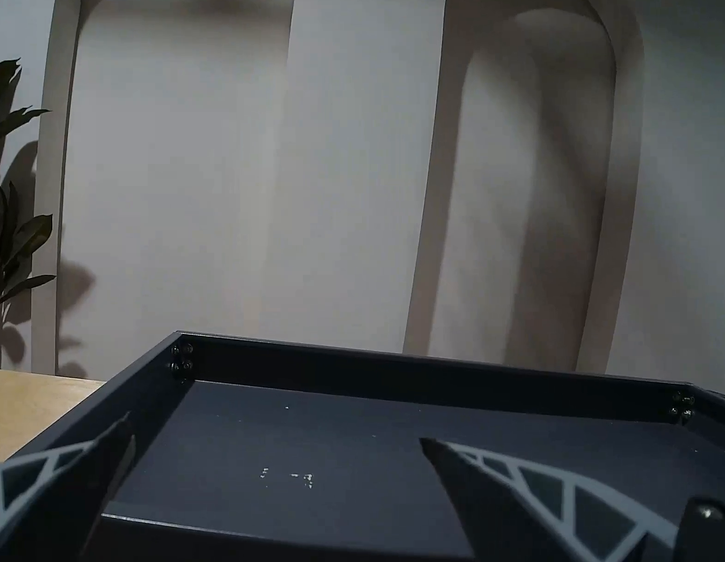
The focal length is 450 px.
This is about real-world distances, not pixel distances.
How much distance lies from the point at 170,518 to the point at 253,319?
152.3 centimetres

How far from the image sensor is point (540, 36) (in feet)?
5.82

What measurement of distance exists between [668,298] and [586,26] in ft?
3.65

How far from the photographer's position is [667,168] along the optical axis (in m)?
1.69

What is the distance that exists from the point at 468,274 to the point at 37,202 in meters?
1.57

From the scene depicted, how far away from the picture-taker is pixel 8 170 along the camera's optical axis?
4.179ft

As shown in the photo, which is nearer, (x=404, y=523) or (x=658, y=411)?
(x=404, y=523)

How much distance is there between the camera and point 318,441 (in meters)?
0.39

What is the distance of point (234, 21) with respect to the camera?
5.092 ft

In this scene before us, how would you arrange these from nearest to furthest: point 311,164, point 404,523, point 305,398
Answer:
point 404,523 → point 305,398 → point 311,164

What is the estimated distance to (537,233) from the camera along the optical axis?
182.4cm

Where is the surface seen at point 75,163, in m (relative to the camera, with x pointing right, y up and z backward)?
(-1.039, 0.452, -1.494)

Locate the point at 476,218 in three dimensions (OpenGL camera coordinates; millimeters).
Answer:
(437, 239, -1778)

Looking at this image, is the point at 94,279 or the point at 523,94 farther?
the point at 523,94

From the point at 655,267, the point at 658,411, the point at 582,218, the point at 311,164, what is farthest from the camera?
the point at 582,218

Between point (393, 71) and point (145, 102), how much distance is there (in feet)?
2.87

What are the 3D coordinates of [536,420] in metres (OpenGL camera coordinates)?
(0.203, -0.158, -0.525)

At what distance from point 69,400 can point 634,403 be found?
0.73 meters

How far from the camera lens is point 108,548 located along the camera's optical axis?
15.3 centimetres

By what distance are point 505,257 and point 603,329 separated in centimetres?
45.5

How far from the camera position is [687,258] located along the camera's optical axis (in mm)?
1728

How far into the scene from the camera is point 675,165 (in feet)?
5.55

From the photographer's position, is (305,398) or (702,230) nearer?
(305,398)
